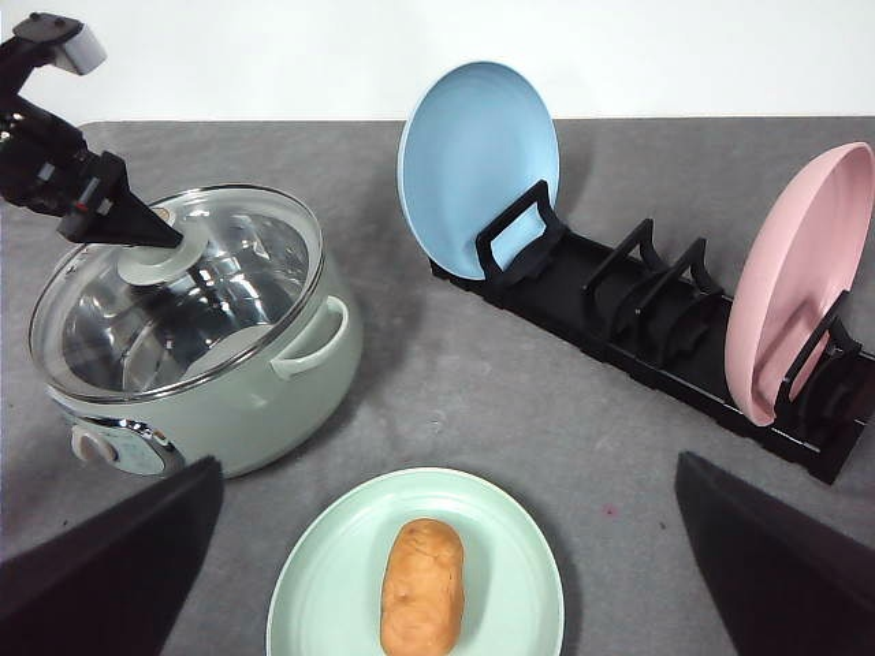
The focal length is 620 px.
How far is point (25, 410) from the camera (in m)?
0.620
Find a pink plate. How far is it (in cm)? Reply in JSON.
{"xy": [807, 274], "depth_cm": 48.5}
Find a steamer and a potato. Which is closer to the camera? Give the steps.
Steamer: pixel (274, 397), depth ~ 46.8 cm
Potato: pixel (421, 581), depth ~ 39.3 cm
Compare the depths: 39.3 < 46.8
Closer: potato
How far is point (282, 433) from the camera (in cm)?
49.5
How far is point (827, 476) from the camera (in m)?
0.446
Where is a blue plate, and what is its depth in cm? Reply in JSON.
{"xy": [472, 151], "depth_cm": 59.9}
